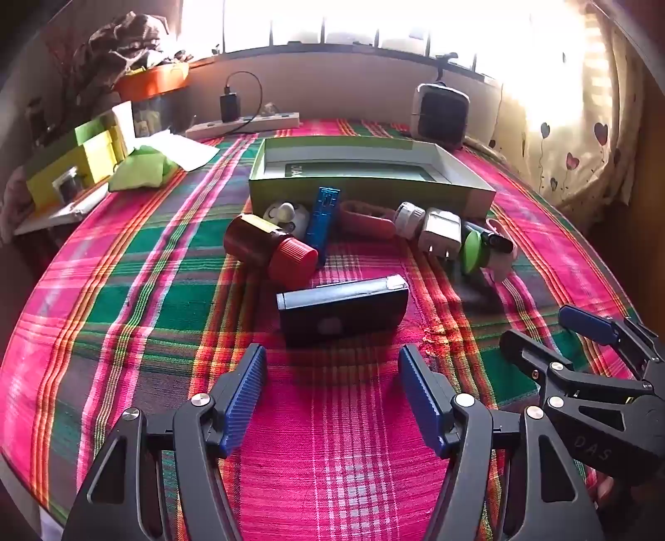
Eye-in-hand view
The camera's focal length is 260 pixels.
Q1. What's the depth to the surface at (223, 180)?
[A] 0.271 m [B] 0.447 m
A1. A

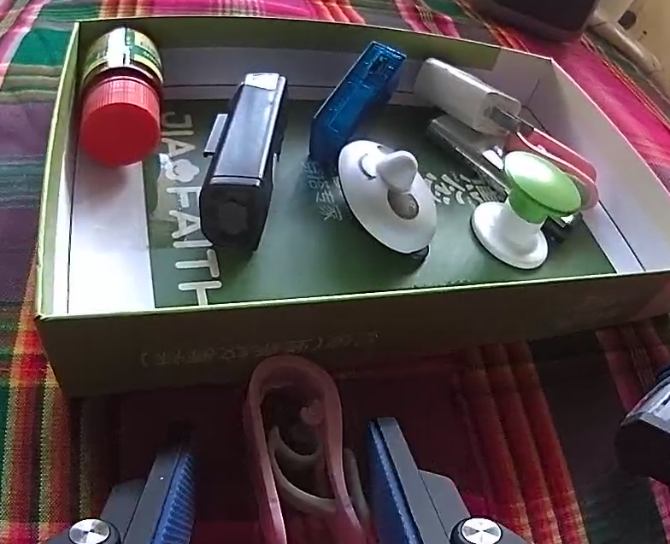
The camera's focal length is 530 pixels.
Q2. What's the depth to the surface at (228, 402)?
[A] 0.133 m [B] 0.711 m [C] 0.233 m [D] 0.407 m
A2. A

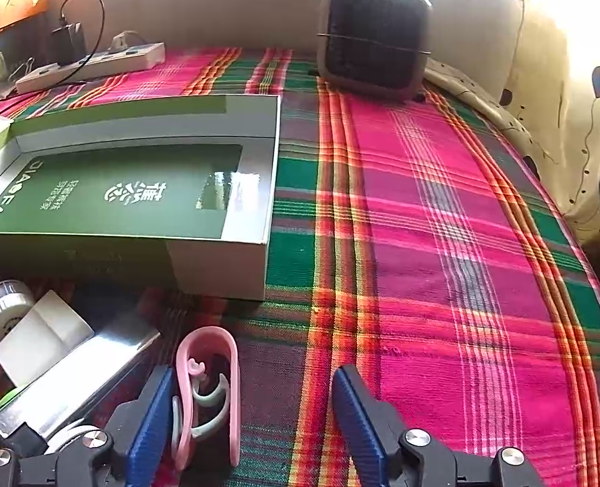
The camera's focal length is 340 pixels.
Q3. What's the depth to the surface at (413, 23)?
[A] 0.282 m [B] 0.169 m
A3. A

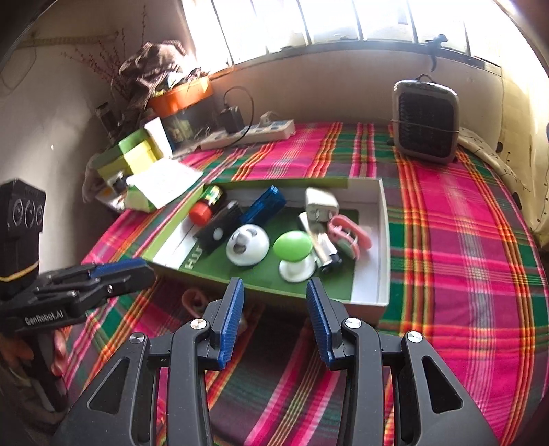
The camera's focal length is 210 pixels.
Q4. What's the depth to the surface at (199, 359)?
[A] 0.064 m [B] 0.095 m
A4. A

